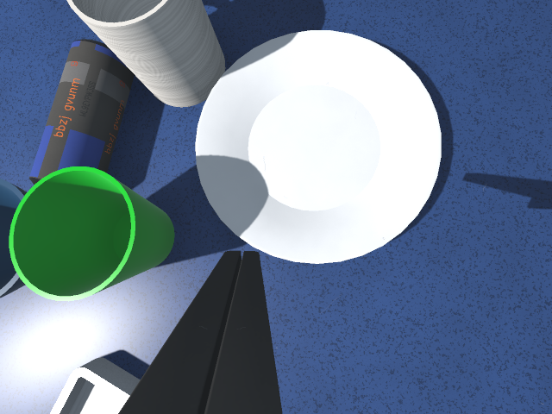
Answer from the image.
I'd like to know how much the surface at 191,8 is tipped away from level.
approximately 90 degrees
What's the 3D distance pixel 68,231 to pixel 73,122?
approximately 9 centimeters
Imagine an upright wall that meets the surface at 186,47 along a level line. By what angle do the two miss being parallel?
approximately 0 degrees
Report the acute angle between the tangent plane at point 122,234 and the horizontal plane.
approximately 0 degrees
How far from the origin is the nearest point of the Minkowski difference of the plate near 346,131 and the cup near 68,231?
approximately 4 centimeters
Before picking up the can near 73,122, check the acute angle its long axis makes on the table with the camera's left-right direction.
approximately 79 degrees
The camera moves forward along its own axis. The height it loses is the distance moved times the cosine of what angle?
approximately 10 degrees
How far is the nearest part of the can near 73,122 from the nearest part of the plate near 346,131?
approximately 8 centimeters
